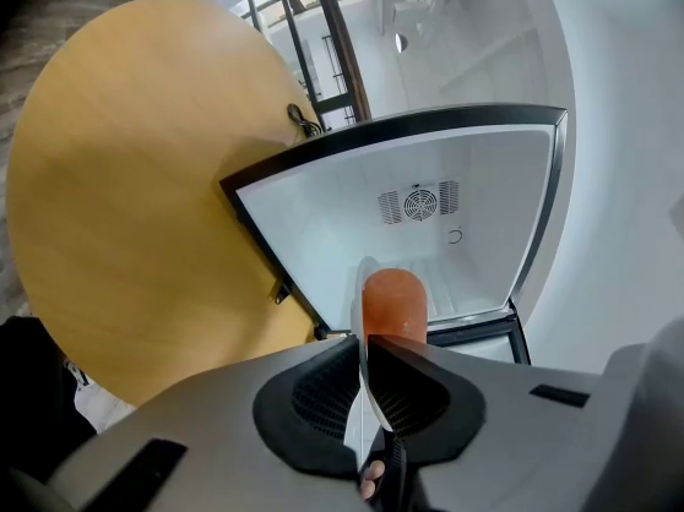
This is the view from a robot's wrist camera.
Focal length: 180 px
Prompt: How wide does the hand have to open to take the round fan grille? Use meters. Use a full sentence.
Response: A grasp on the round fan grille requires a jaw opening of about 0.082 m.

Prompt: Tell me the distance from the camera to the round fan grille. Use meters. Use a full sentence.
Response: The round fan grille is at a depth of 0.443 m.

